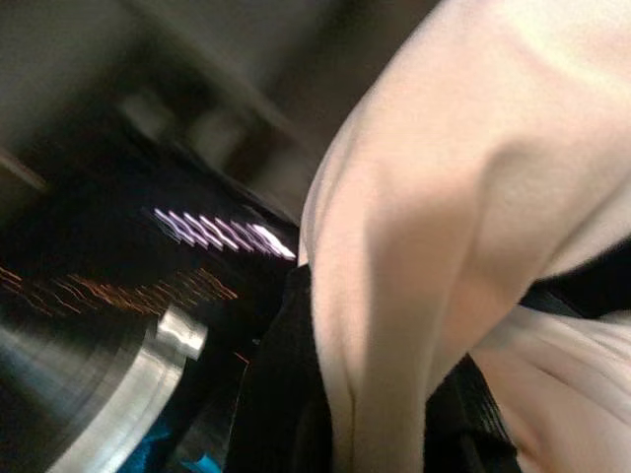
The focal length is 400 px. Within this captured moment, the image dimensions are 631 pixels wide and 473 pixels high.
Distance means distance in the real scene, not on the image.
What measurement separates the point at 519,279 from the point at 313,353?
3.6 centimetres

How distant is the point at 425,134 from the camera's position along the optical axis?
0.07 metres

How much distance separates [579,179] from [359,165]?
3.5 centimetres

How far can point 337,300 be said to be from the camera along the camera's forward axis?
0.205 feet

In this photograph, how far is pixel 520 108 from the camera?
0.211 feet

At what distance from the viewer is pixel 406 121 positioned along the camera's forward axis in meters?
0.07

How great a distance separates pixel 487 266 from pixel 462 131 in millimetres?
22

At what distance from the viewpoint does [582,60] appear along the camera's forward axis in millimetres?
67

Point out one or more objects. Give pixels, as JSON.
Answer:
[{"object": "steel drum", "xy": [79, 393]}]

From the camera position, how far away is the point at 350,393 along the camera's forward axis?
0.06 m

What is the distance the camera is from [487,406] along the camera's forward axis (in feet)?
0.20

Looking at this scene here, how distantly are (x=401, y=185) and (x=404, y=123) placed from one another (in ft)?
0.04

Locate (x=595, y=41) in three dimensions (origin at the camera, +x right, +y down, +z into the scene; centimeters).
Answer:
(4.7, -3.4, 6.7)

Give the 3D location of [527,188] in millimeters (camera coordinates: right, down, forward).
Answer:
(33, -8, 62)

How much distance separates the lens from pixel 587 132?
0.06 m
